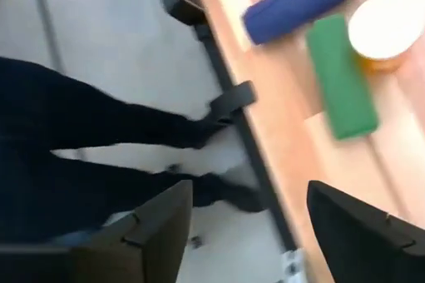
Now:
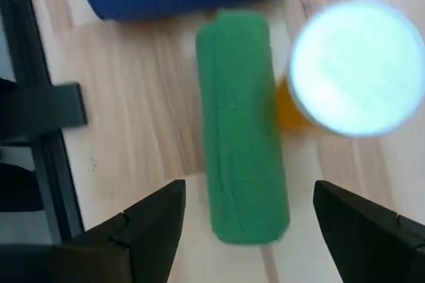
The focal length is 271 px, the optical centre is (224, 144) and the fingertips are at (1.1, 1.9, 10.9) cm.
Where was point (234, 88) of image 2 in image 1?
[329, 56]
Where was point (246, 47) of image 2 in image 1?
[331, 35]
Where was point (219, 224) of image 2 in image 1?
[336, 129]
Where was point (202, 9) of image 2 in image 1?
[306, 22]
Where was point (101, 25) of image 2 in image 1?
[255, 48]
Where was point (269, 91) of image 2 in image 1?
[349, 53]
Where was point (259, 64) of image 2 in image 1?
[341, 40]
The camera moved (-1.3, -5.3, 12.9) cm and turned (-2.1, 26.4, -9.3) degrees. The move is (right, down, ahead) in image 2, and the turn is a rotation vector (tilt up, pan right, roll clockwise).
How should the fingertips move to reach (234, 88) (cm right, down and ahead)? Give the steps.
In image 1: (329, 56)
Lens distortion: small
With the camera's turn undone = (329, 56) rotated by (2.1, -26.4, 9.3) degrees = (213, 59)
Parallax in y = 59 - 88 = -29 px
Pixels from centre = 59 - 144 = -85 px
Depth = (focal length * move down - pixels from centre * move ahead) / parallax = (271 * (-5.3) - (-85) * 12.9) / (-29) = (-1436.3 - (-1096.5)) / (-29) = -339.8 / (-29) = 11.7 cm
Right of the camera = (x - centre x) * depth / focal length = (234 - 224) * 11.7 / 271 = 0.4 cm
Down from the camera = (y - centre y) * depth / focal length = (88 - 144) * 11.7 / 271 = -2.4 cm
From the fingertips = (right, down, depth) - fingertips = (0.4, -2.4, 11.7) - (1.1, 1.9, 10.9) = (-0.7, -4.3, 0.8) cm
If I closed now, would that point be between the fingertips? no
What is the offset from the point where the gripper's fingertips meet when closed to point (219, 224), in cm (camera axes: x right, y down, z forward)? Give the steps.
In image 1: (336, 129)
Lens distortion: small
With the camera's turn undone = (336, 129) rotated by (2.1, -26.4, 9.3) degrees = (208, 128)
Parallax in y = 128 - 224 = -96 px
Pixels from centre = 128 - 144 = -16 px
Depth = (focal length * move down - pixels from centre * move ahead) / parallax = (271 * (-5.3) - (-16) * 12.9) / (-96) = (-1436.3 - (-206.4)) / (-96) = -1229.9 / (-96) = 12.8 cm
Right of the camera = (x - centre x) * depth / focal length = (219 - 224) * 12.8 / 271 = -0.2 cm
Down from the camera = (y - centre y) * depth / focal length = (224 - 144) * 12.8 / 271 = 3.8 cm
From the fingertips = (right, down, depth) - fingertips = (-0.2, 3.8, 12.8) - (1.1, 1.9, 10.9) = (-1.3, 1.9, 1.9) cm
If I closed now, would that point be between the fingertips? no
